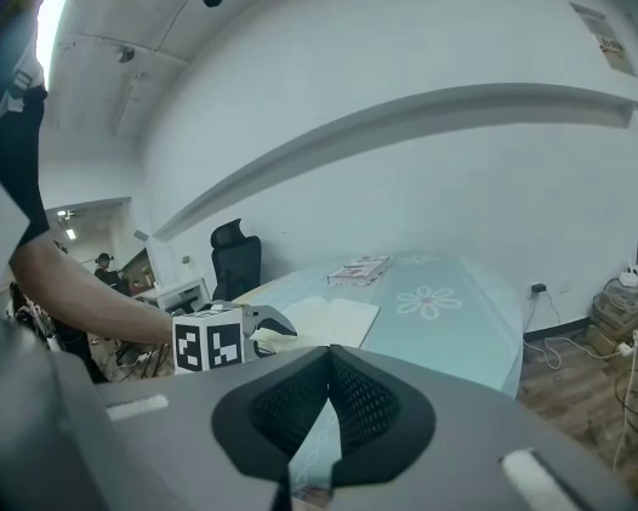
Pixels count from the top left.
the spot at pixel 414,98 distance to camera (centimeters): 65
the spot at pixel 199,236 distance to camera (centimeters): 178
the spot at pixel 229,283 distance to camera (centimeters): 110
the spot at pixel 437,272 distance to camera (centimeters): 52
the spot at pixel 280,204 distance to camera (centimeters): 125
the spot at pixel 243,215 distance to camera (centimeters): 143
